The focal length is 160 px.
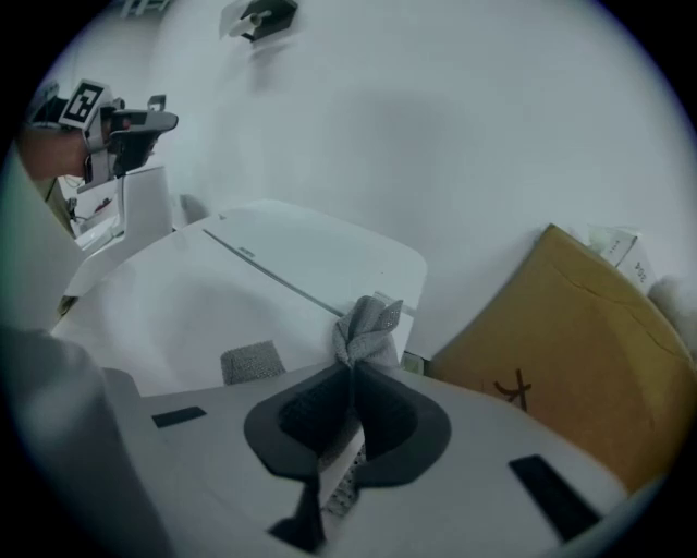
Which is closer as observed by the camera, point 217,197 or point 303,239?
point 303,239

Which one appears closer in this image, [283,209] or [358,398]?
[358,398]

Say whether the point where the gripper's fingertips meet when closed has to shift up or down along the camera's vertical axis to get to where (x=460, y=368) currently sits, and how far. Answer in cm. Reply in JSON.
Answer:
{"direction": "down", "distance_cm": 19.5}

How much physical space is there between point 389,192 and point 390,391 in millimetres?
387

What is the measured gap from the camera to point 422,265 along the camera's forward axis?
249 mm

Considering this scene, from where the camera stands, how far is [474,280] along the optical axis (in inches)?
14.79

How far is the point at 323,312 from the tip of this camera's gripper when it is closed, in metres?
0.057

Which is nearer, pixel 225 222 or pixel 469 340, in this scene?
pixel 225 222

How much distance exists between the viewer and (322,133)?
0.324 metres

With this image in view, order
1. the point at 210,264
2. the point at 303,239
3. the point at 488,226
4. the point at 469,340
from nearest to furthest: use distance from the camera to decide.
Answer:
1. the point at 210,264
2. the point at 303,239
3. the point at 488,226
4. the point at 469,340

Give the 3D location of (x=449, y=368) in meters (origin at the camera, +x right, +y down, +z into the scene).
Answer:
(0.297, 0.276, 0.421)

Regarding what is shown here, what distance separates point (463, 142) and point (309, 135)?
0.356m

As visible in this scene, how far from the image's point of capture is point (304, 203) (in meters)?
0.449

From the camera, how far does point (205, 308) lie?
129mm

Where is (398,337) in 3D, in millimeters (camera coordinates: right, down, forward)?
(45, 57, 150)

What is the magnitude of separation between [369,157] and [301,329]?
1.239ft

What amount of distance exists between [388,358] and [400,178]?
1.178ft

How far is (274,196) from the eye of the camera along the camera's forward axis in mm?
479

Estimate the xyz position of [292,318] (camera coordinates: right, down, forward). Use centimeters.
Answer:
(-5.4, 3.8, 14.5)

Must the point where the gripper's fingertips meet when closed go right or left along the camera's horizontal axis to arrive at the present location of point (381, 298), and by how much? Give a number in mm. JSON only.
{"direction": "right", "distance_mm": 41}

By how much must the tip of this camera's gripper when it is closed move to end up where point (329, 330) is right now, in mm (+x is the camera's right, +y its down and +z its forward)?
(-13, -6, 36)

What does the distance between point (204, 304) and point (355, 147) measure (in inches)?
16.07

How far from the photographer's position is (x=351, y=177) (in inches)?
14.36

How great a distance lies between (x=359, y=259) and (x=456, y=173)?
283 millimetres

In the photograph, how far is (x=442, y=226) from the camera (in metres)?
0.343

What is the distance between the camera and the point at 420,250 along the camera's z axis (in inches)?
15.59

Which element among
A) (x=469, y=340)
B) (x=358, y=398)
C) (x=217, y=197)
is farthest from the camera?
(x=217, y=197)
